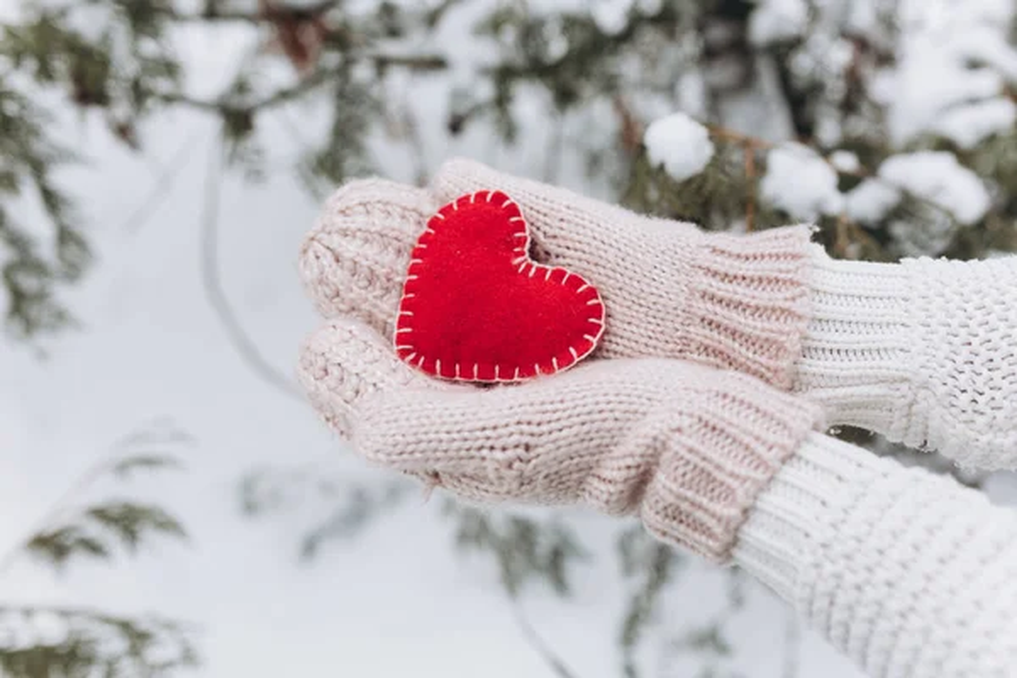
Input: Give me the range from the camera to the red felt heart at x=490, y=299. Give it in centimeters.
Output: About 58.6 cm from the camera.
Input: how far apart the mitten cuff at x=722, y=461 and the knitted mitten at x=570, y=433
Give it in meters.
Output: ~0.070 m
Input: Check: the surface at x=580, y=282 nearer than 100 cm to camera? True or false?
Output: true
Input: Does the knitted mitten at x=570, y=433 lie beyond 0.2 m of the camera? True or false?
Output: true
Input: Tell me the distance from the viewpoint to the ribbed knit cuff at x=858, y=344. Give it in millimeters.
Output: Depth: 574 mm.
